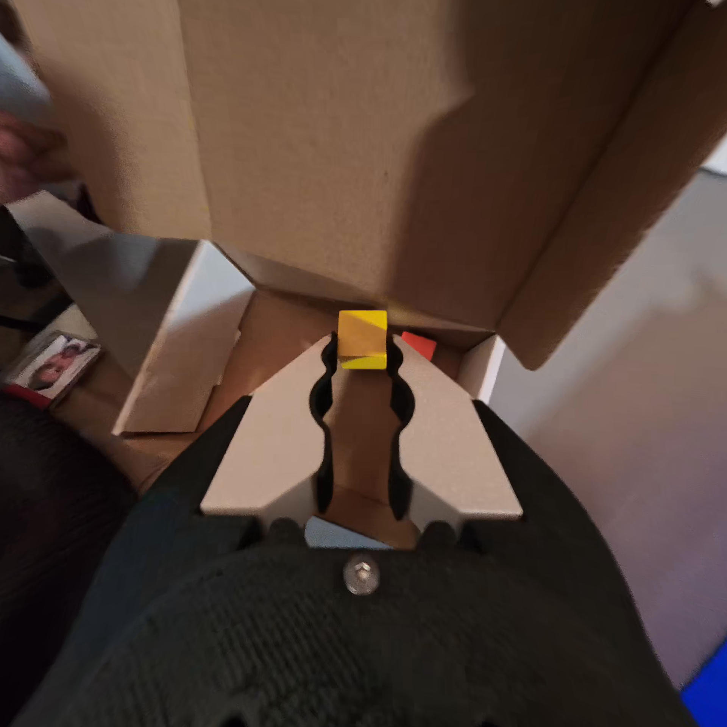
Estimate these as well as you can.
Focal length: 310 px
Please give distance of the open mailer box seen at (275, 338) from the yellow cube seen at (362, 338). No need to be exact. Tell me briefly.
Estimated: 7 cm.

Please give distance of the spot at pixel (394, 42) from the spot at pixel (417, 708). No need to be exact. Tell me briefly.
Estimated: 15 cm.

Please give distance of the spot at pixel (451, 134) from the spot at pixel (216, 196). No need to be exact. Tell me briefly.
Estimated: 10 cm.

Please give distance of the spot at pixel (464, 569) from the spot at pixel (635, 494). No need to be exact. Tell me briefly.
Estimated: 19 cm.

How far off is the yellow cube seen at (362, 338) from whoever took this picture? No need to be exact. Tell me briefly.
Roughly 15 cm from the viewpoint.

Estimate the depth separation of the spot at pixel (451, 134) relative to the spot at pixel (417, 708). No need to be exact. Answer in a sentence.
The spot at pixel (451, 134) sits 6 cm further back.

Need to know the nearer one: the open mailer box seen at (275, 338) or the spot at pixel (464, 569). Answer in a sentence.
The spot at pixel (464, 569) is closer.

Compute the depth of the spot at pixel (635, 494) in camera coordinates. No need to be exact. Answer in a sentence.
It's roughly 18 cm from the lens.

